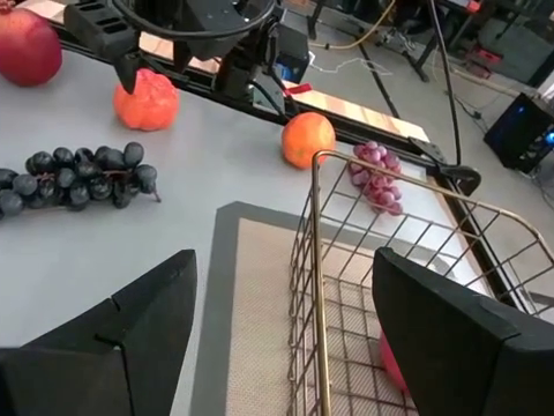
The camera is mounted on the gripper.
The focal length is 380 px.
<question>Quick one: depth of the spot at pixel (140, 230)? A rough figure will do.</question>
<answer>34 cm</answer>
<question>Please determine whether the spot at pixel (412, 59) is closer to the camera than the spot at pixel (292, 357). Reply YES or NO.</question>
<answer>NO</answer>
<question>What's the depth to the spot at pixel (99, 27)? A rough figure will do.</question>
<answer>30 cm</answer>
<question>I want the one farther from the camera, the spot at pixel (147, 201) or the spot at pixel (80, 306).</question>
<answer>The spot at pixel (147, 201)</answer>
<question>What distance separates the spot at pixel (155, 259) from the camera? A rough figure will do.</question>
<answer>32 cm</answer>
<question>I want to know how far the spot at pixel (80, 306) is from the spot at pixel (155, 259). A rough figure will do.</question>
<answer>7 cm</answer>
